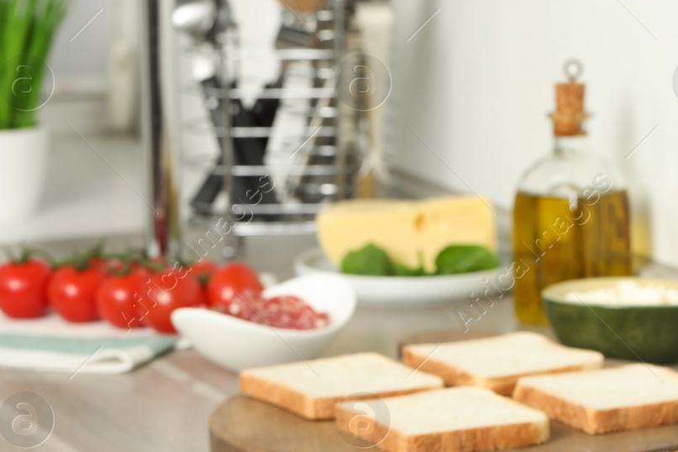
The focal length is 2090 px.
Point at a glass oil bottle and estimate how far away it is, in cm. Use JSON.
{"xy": [569, 211], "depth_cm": 146.4}
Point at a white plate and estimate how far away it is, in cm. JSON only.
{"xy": [412, 285], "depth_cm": 152.1}
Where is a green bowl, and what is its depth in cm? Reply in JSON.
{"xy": [633, 319], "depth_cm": 135.3}
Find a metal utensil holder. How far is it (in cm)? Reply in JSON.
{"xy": [304, 146], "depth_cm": 173.1}
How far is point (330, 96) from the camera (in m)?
1.701
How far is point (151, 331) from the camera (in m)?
1.448
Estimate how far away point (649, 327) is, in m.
1.356
